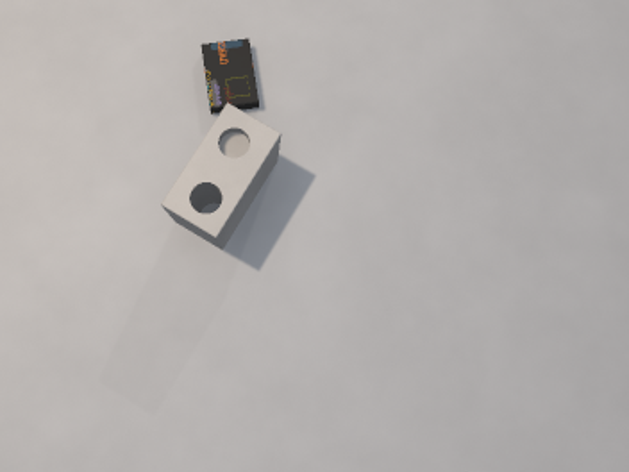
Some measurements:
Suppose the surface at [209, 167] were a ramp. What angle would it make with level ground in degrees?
0°

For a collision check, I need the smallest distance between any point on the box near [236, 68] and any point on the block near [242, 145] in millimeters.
17 millimeters

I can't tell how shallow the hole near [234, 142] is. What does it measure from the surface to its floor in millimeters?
8 millimeters

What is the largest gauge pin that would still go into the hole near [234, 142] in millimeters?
19 millimeters

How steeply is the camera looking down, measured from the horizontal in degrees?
79°

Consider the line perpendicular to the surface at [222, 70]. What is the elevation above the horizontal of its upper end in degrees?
90°

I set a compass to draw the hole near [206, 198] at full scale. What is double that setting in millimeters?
19 millimeters

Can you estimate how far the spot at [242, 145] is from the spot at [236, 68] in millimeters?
81 millimeters

